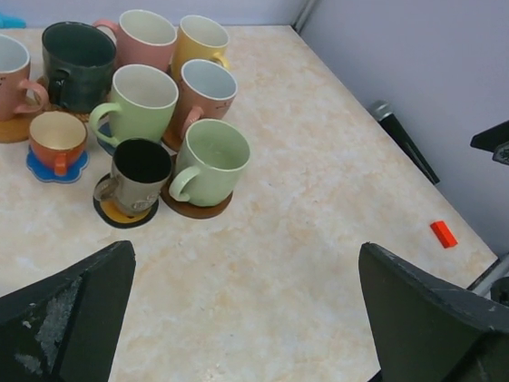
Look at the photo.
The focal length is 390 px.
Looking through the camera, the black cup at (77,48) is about 522 mm away.
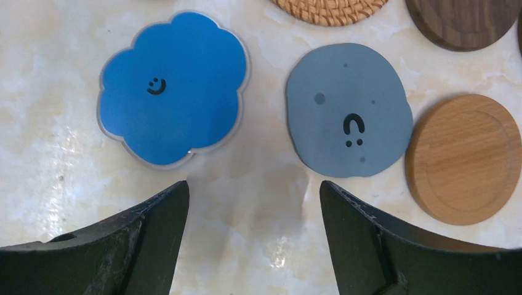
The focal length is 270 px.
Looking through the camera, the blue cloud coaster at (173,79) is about 146 mm away.
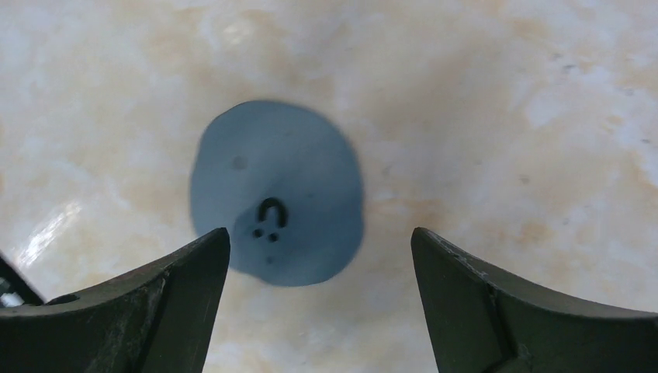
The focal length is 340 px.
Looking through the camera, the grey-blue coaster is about 157 mm away.
